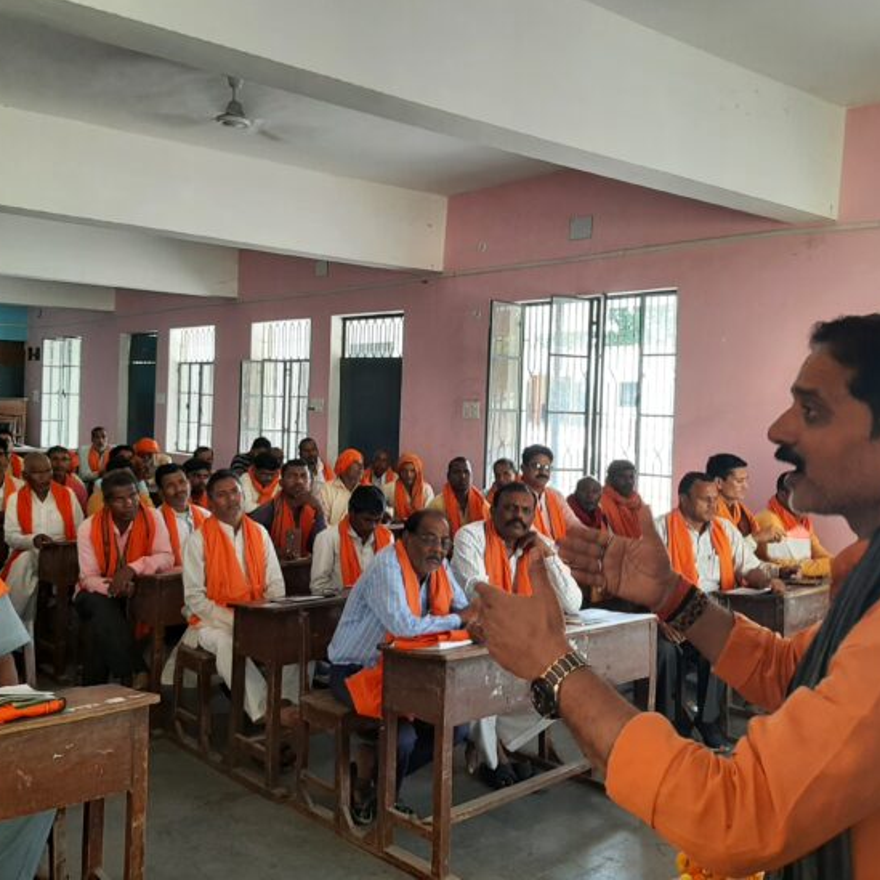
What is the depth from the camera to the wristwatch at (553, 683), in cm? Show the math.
Edge pixels: (574, 649), (538, 714)
Physical span parallel to the image plane ≈ 7.7 cm
Apparent span = √((574 - 538)² + (714 - 649)²) = 74 px
Focal length ≈ 920 px
Depth = focal length × physical span / apparent span = 920 × 7.7 / 74 = 95.7 cm
